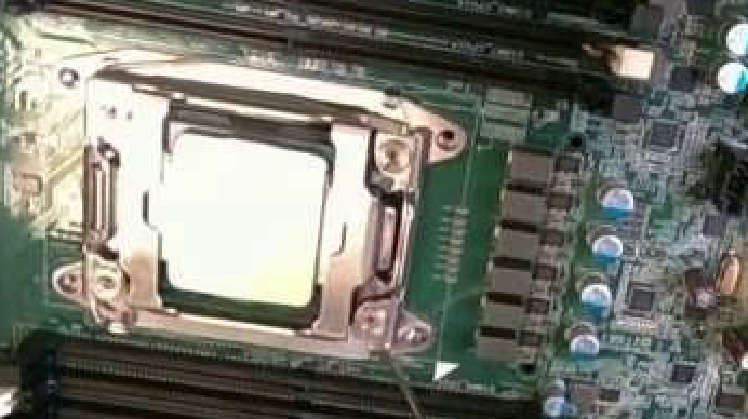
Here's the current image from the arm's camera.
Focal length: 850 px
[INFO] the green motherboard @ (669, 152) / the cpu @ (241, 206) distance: 10.9 cm
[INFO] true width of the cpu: 4.2 cm
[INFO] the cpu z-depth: 21.3 cm
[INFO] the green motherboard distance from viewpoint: 21.7 cm
